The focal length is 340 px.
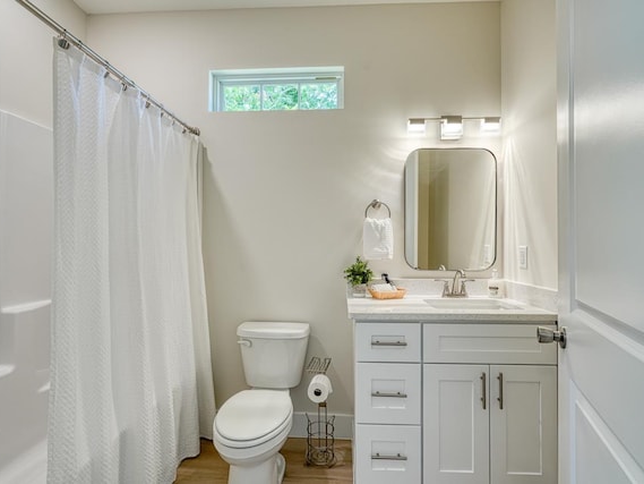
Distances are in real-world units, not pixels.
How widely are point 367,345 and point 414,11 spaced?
79.7 inches

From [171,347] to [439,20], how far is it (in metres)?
2.46

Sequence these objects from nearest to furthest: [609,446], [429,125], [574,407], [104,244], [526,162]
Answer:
[609,446] < [574,407] < [104,244] < [526,162] < [429,125]

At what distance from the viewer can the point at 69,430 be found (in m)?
1.16

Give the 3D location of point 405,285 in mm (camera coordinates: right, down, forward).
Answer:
(522, 267, 2113)

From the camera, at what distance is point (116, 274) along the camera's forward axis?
1425 millimetres

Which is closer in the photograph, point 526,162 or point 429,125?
point 526,162

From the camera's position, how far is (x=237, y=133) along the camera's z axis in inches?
87.0

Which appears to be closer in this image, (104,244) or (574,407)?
(574,407)

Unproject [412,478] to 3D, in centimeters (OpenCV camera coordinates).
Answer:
(40, 104, 150)

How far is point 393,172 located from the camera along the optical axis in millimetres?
2140

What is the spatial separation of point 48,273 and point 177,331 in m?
0.79

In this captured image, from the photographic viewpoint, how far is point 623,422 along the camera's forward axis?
553 millimetres

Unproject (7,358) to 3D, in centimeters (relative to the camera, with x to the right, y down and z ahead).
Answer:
(-153, 57, 168)

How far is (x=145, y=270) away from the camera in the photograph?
1583 millimetres

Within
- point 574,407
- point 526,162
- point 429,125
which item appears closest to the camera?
point 574,407

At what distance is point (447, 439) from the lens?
1494mm

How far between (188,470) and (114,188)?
1.51m

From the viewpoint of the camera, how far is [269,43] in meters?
2.20

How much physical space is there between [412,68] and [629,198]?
1901mm

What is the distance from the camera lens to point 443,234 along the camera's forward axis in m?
2.09

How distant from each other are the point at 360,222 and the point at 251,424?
1.25m
